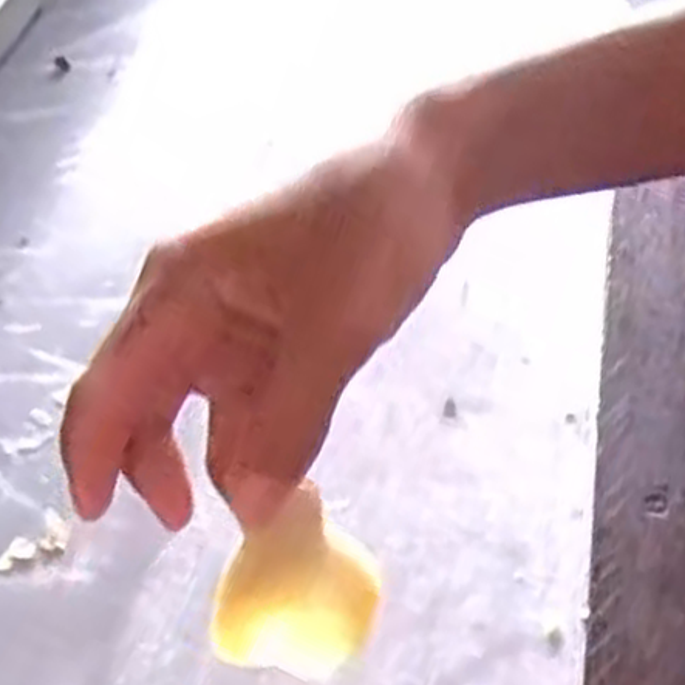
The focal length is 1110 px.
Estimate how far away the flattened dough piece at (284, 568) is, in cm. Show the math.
Endpoints: (222, 661), (356, 541)
Physical size ≈ 4.8 cm
Apparent size = sqrt((356 - 222)^2 + (661 - 541)^2) = 180 px
Depth = focal length * physical size / apparent size = 1110 * 4.8 / 180 = 29.6 cm
